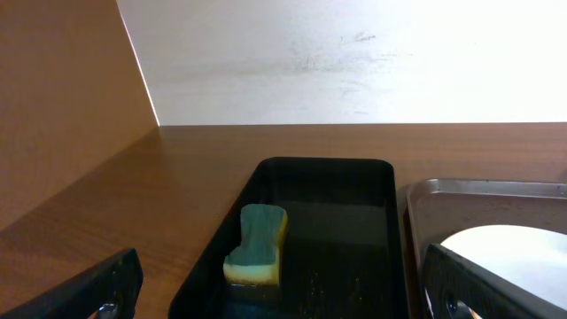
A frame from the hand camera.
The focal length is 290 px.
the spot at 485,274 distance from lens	0.074m
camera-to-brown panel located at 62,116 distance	0.503m
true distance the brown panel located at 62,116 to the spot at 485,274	0.626m
